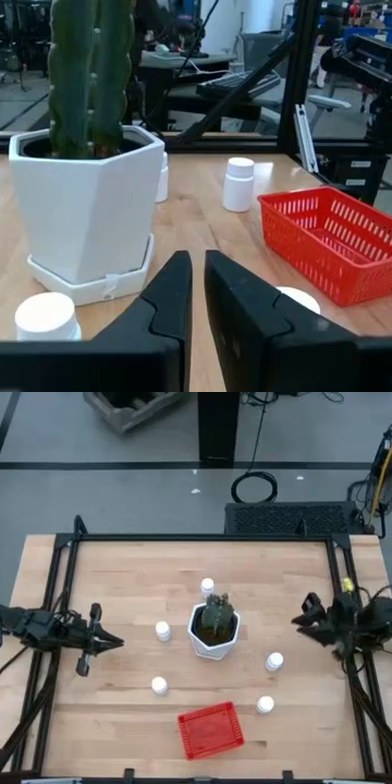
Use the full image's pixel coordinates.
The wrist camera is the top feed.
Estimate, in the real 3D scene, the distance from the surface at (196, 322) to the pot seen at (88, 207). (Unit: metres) 0.138 metres
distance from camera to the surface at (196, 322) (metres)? 0.310 metres
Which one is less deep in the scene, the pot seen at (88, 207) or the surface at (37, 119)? the pot seen at (88, 207)
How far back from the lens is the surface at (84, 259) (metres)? 0.295 metres
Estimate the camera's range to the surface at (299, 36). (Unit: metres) 0.706 metres
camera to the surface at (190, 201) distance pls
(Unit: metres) 0.536 metres
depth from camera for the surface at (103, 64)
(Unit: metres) 0.279 metres
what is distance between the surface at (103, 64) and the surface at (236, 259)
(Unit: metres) 0.248 metres
